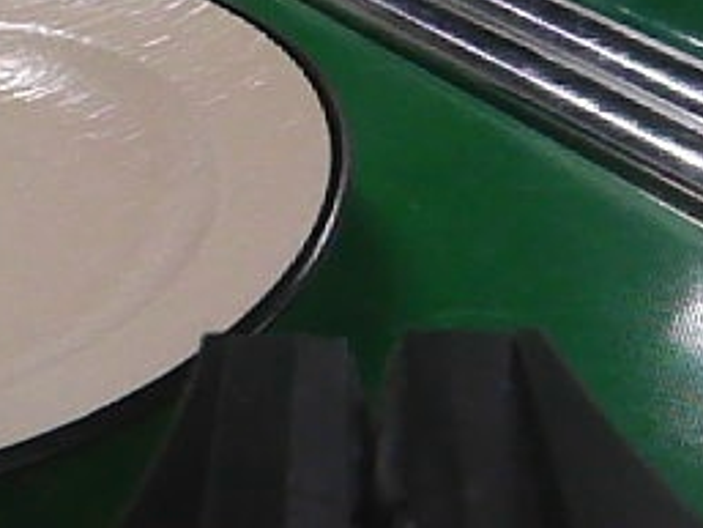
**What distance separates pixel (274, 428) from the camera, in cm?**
It's about 10.1 centimeters away.

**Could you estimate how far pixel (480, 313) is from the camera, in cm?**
Close to 35.9 centimeters.

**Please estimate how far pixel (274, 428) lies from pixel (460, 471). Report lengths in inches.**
0.5 inches

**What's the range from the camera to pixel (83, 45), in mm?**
Roughly 391 millimeters.

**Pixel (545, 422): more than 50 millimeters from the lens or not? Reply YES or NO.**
YES

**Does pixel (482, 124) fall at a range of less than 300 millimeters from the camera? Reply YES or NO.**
NO

